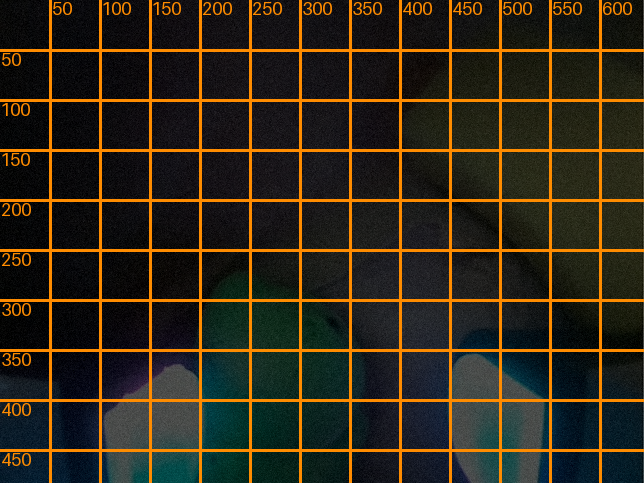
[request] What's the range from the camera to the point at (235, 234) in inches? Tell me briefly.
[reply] 3.9 inches from the camera.
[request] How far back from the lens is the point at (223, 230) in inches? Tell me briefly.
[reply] 3.9 inches or so.
